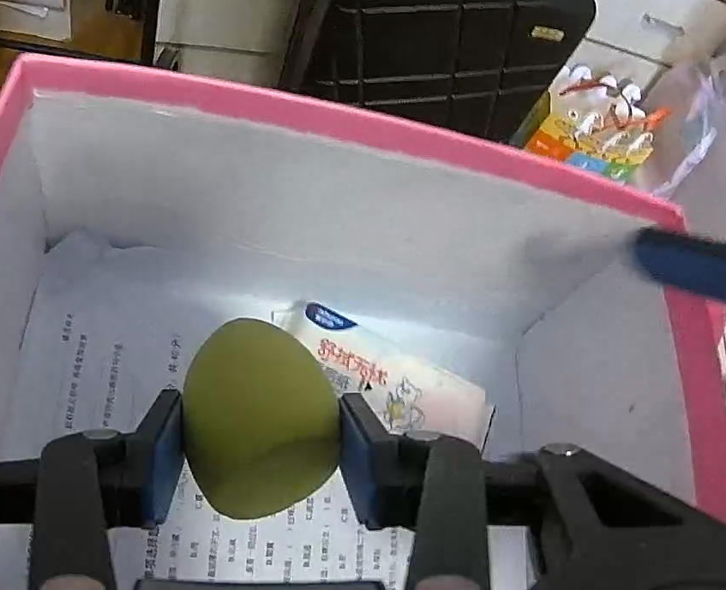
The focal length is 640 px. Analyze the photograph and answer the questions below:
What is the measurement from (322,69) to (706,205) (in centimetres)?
81.1

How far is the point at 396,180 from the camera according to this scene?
0.18 m

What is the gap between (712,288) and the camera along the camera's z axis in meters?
0.14

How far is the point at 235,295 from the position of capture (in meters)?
0.24

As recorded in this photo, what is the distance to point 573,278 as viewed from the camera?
229 millimetres

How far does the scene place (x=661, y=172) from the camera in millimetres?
1169

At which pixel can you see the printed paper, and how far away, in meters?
(97, 373), 0.212 meters

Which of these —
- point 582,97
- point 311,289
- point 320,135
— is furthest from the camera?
point 582,97

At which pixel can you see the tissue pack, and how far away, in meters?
[394, 379], 0.229 meters

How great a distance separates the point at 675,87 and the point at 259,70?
2.627 ft

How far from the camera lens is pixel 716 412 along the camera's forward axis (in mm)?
168

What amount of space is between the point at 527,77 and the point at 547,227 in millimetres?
693

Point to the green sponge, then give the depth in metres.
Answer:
[259, 420], 0.134 metres

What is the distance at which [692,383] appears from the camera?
0.18 meters

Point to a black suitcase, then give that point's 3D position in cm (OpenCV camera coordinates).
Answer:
[440,31], at (10.1, -31.4, 72.2)

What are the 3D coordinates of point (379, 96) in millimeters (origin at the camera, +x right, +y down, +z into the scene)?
(26, -259, 813)

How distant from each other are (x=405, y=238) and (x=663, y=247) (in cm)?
8.4

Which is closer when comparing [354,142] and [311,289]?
[354,142]

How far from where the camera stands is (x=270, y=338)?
0.15 m

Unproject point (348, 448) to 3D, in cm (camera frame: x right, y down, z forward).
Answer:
(-0.3, 3.3, 13.4)

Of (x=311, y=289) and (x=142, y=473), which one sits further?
(x=311, y=289)
